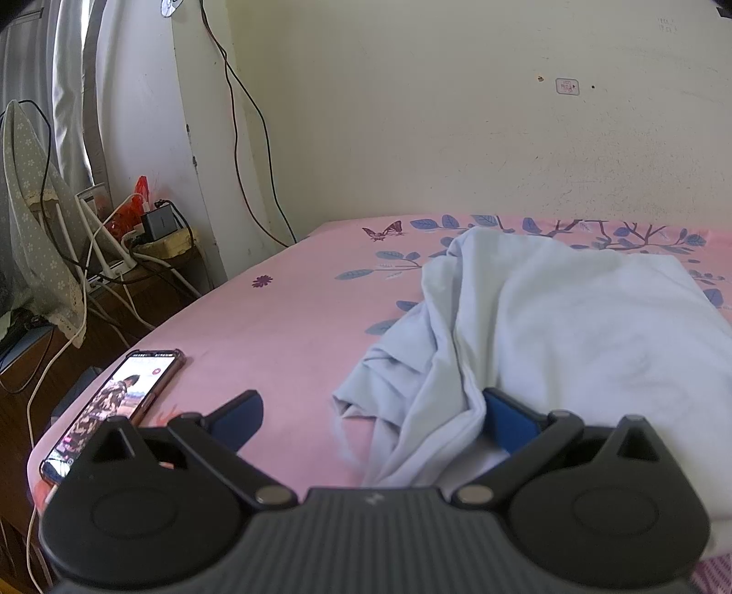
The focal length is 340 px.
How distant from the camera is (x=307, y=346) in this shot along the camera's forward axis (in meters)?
0.252

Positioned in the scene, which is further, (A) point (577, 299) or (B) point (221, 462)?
(A) point (577, 299)

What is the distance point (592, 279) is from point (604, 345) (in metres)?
0.057

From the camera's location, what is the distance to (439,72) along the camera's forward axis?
0.406m

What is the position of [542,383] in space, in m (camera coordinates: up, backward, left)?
(-0.031, -0.136, -0.074)

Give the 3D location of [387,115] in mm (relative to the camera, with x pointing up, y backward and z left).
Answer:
(314, -473, -19)

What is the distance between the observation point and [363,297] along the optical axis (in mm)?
312

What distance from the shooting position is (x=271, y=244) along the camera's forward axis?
66.1 cm

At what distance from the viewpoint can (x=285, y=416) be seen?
186 millimetres

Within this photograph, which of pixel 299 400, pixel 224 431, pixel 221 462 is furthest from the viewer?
pixel 299 400

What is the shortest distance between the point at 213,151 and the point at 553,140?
0.560 meters

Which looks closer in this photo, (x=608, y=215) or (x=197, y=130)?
(x=608, y=215)

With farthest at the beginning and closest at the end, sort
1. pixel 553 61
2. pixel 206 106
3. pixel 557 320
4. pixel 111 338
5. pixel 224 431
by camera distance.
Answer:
pixel 206 106 > pixel 111 338 > pixel 553 61 > pixel 557 320 > pixel 224 431

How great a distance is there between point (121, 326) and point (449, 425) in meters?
0.497

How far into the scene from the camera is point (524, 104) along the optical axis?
38.3cm

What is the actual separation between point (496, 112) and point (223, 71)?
0.497m

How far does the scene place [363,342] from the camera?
24.3cm

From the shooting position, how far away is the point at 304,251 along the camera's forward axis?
0.476 m

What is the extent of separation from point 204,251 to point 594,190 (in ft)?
2.178

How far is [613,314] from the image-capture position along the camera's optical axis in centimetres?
14.4

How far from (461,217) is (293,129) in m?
0.340

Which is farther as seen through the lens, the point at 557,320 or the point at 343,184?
the point at 343,184

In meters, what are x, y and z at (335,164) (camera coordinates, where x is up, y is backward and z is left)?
(0.260, -0.551, 0.069)
